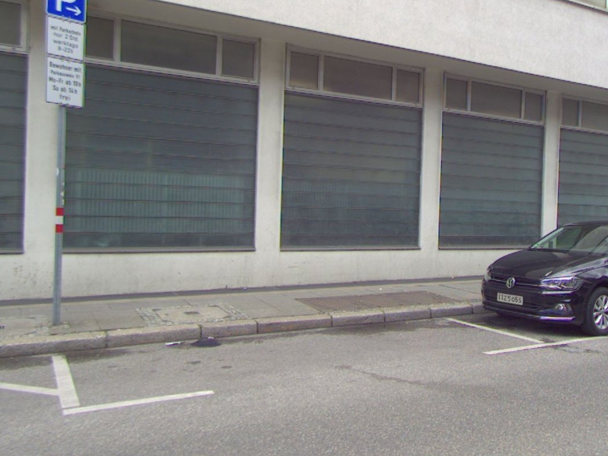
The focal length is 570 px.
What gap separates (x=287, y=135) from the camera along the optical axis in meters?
9.84

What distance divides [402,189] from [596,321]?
15.7 ft

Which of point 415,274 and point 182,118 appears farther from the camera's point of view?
point 415,274

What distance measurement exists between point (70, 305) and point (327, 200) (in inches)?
186

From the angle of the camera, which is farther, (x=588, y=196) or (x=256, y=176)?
(x=588, y=196)

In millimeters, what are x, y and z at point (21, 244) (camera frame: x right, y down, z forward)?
(-3871, 210, 8219)

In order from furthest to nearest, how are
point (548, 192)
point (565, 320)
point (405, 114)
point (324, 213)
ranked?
1. point (548, 192)
2. point (405, 114)
3. point (324, 213)
4. point (565, 320)

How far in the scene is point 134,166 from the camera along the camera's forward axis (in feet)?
29.9

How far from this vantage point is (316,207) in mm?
10472

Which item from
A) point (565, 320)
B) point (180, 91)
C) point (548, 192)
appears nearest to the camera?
point (565, 320)

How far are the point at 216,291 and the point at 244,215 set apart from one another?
1404mm

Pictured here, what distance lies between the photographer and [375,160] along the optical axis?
10634 millimetres

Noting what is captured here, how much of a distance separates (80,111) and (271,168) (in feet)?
9.92

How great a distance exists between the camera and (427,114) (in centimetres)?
1101

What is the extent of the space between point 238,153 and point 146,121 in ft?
4.93

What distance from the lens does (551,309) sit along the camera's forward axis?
273 inches

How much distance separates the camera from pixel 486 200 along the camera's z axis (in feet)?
39.4

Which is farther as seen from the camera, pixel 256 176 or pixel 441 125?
pixel 441 125

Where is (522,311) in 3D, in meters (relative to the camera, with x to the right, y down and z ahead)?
(2.83, 1.04, 7.26)

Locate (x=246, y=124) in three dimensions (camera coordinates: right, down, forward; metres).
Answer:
(-0.94, -1.68, 9.64)

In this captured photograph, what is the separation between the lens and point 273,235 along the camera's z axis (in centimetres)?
979

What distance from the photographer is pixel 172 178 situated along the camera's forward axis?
364 inches

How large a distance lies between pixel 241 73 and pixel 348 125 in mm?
2131
